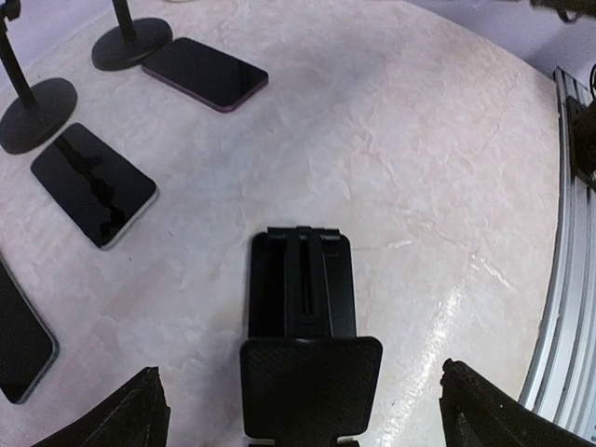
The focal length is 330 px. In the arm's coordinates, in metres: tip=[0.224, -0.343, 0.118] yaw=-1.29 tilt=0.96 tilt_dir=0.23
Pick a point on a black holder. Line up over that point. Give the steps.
Black holder: pixel (307, 368)
Spot straight below the gripper: (294, 388)
Error right in the image ≈ 0.006 m
Error up in the image ≈ 0.010 m
Image right, in the arm's axes = (cos(yaw), sin(yaw)) = (cos(-1.29), sin(-1.29)) = (0.277, -0.961)
Image up, in the arm's axes = (-sin(yaw), cos(yaw)) = (0.961, 0.277)
Move = error right · image right + error up · image up = 0.006 · (0.277, -0.961) + 0.010 · (0.961, 0.277) = (0.011, -0.003) m
New position = tip + move = (0.224, -0.343) + (0.011, -0.003) = (0.235, -0.346) m
Length of the move = √(0.011² + (-0.003)²) = 0.011 m
Lined up already (within 0.02 m)? 0.011 < 0.02, so yes
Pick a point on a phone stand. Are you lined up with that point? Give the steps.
Phone stand: pixel (127, 44)
Spot straight below the gripper: (294, 388)
Error right in the image ≈ -0.207 m
Error up in the image ≈ 0.361 m
Image right, in the arm's axes = (cos(yaw), sin(yaw)) = (cos(-1.29), sin(-1.29)) = (0.277, -0.961)
Image up, in the arm's axes = (-sin(yaw), cos(yaw)) = (0.961, 0.277)
Move = error right · image right + error up · image up = -0.207 · (0.277, -0.961) + 0.361 · (0.961, 0.277) = (0.290, 0.299) m
New position = tip + move = (0.224, -0.343) + (0.290, 0.299) = (0.514, -0.044) m
Length of the move = √(0.290² + 0.299²) = 0.417 m
Lined up (within 0.02 m)? 0.417 ≥ 0.02, so no
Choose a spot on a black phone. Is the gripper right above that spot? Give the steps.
Black phone: pixel (28, 345)
Spot straight below the gripper: (294, 388)
Error right in the image ≈ -0.197 m
Error up in the image ≈ 0.007 m
Image right, in the arm's axes = (cos(yaw), sin(yaw)) = (cos(-1.29), sin(-1.29)) = (0.277, -0.961)
Image up, in the arm's axes = (-sin(yaw), cos(yaw)) = (0.961, 0.277)
Move = error right · image right + error up · image up = -0.197 · (0.277, -0.961) + 0.007 · (0.961, 0.277) = (-0.048, 0.191) m
New position = tip + move = (0.224, -0.343) + (-0.048, 0.191) = (0.176, -0.152) m
Length of the move = √((-0.048)² + 0.191²) = 0.197 m
Lined up (within 0.02 m)? 0.197 ≥ 0.02, so no
